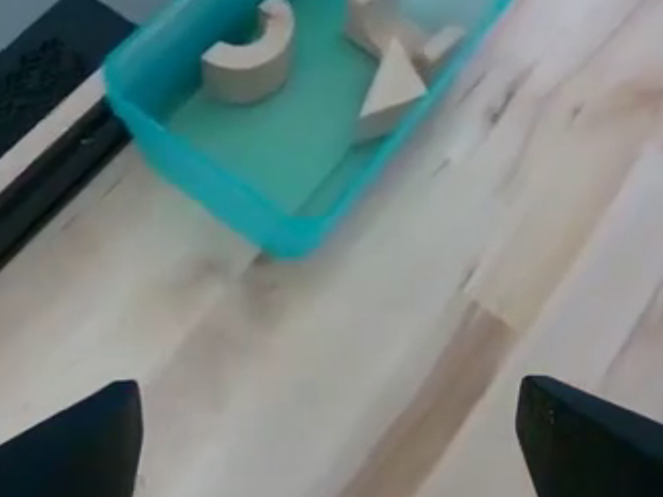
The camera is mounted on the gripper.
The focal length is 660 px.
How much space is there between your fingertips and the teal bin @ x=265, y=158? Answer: About 26.2 cm.
